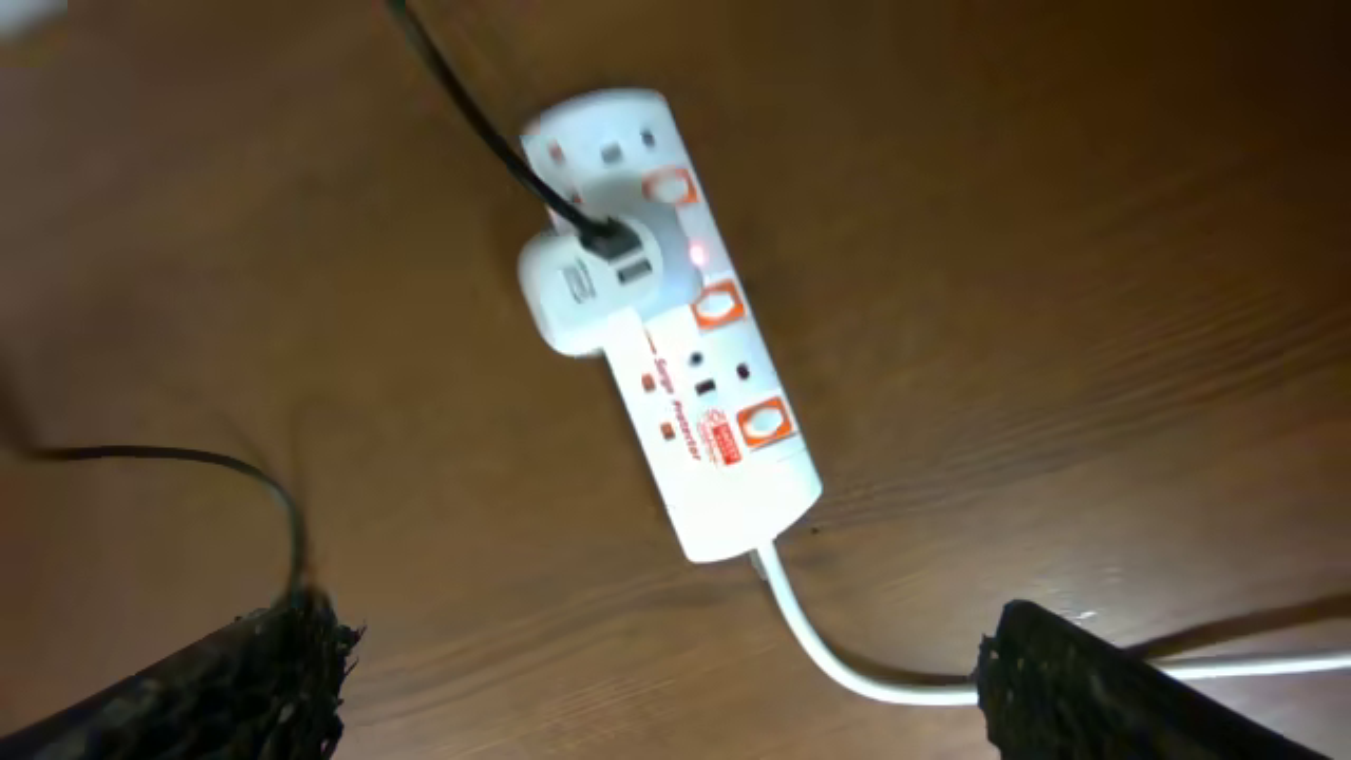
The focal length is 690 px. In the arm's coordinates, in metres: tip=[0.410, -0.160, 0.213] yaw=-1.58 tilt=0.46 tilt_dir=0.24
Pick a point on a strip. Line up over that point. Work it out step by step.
Strip: pixel (708, 423)
Spot straight below the gripper: (727, 467)
Offset right in the image ≈ -0.008 m
Offset up in the image ≈ 0.019 m
Image right, in the arm's axes = (cos(yaw), sin(yaw)) = (cos(-1.58), sin(-1.58)) = (-0.009, -1.000)
Image up, in the arm's axes = (-sin(yaw), cos(yaw)) = (1.000, -0.009)
Move = offset right × image right + offset up × image up = -0.008 × (-0.009, -1.000) + 0.019 × (1.000, -0.009) = (0.019, 0.008) m
New position = tip + move = (0.410, -0.160) + (0.019, 0.008) = (0.429, -0.152) m
Length of the move = √(0.019² + 0.008²) = 0.021 m
Already lined up (within 0.02 m)? 0.021 ≥ 0.02, so no
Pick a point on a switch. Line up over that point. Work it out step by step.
Switch: pixel (718, 305)
Spot straight below the gripper: (727, 467)
Offset right in the image ≈ -0.004 m
Offset up in the image ≈ 0.069 m
Image right, in the arm's axes = (cos(yaw), sin(yaw)) = (cos(-1.58), sin(-1.58)) = (-0.009, -1.000)
Image up, in the arm's axes = (-sin(yaw), cos(yaw)) = (1.000, -0.009)
Move = offset right × image right + offset up × image up = -0.004 × (-0.009, -1.000) + 0.069 × (1.000, -0.009) = (0.069, 0.003) m
New position = tip + move = (0.410, -0.160) + (0.069, 0.003) = (0.479, -0.157) m
Length of the move = √(0.069² + 0.003²) = 0.069 m
Already lined up (within 0.02 m)? 0.069 ≥ 0.02, so no
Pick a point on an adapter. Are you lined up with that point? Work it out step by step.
Adapter: pixel (575, 290)
Spot straight below the gripper: (727, 467)
Offset right in the image ≈ -0.058 m
Offset up in the image ≈ 0.071 m
Image right, in the arm's axes = (cos(yaw), sin(yaw)) = (cos(-1.58), sin(-1.58)) = (-0.009, -1.000)
Image up, in the arm's axes = (-sin(yaw), cos(yaw)) = (1.000, -0.009)
Move = offset right × image right + offset up × image up = -0.058 × (-0.009, -1.000) + 0.071 × (1.000, -0.009) = (0.072, 0.057) m
New position = tip + move = (0.410, -0.160) + (0.072, 0.057) = (0.482, -0.103) m
Length of the move = √(0.072² + 0.057²) = 0.092 m
Lined up (within 0.02 m)? 0.092 ≥ 0.02, so no
